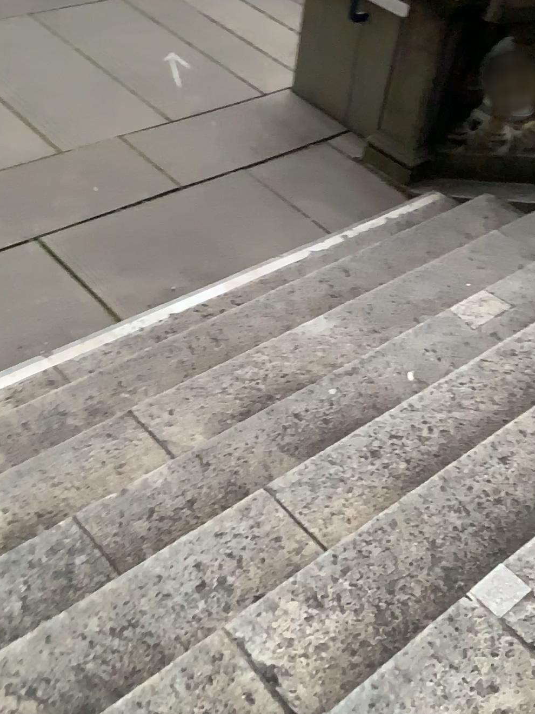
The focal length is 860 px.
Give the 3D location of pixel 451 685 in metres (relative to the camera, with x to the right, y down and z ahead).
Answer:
(0.35, 0.63, 1.65)

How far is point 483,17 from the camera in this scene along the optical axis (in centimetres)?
429

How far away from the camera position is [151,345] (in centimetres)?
344

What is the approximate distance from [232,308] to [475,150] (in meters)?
1.93

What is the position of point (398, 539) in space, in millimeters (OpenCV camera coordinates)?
(318, 442, 2087)

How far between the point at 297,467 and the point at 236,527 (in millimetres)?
328

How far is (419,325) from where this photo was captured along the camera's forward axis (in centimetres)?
330

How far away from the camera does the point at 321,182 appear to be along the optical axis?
487 cm

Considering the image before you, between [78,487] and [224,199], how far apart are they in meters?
2.41

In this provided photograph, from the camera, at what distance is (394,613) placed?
1.93 metres

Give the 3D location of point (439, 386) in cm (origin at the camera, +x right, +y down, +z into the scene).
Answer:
(55, 9, 274)

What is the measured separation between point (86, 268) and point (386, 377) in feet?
5.73

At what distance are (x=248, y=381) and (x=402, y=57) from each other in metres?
2.46

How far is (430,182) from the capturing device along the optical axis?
4.77m

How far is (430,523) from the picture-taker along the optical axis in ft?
7.00

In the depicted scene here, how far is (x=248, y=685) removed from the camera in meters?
1.76

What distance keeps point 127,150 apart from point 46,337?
5.25 ft

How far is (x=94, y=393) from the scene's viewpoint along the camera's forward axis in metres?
3.11
